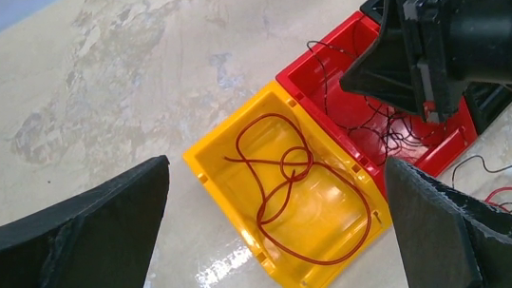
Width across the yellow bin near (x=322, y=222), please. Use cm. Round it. 12 centimeters, roughly.
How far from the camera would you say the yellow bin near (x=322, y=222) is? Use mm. 391 millimeters from the camera.
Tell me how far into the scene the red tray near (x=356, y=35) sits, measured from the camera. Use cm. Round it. Looks like 42 centimeters.
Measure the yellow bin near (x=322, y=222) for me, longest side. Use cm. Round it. 18 centimeters or so.
